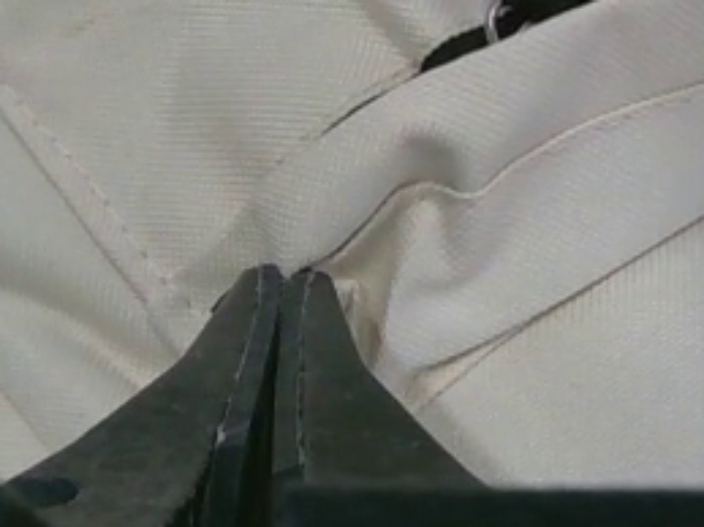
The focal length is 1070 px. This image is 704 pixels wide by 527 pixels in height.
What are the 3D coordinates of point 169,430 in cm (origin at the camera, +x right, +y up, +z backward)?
(-1.5, -1.4, -9.1)

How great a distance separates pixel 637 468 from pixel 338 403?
7.2cm

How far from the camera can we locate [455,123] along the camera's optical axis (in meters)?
0.141

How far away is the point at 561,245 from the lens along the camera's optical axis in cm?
15.3

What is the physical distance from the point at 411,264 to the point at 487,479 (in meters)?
0.033

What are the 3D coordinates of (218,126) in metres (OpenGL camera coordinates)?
(-0.020, 0.021, -0.160)

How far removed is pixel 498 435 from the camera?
0.158m

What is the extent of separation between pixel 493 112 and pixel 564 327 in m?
0.036

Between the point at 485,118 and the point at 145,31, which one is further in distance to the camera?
the point at 145,31

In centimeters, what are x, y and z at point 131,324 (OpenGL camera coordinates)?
(-3.3, -0.9, -15.9)

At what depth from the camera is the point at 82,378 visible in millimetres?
161

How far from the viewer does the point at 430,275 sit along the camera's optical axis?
0.495 ft

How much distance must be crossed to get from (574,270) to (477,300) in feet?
0.049

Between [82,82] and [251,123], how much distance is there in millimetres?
29

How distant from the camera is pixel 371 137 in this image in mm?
142

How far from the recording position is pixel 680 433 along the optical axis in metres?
0.154

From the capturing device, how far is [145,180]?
161 millimetres

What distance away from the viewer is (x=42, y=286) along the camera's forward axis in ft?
0.531

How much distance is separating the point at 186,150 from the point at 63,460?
0.082 meters
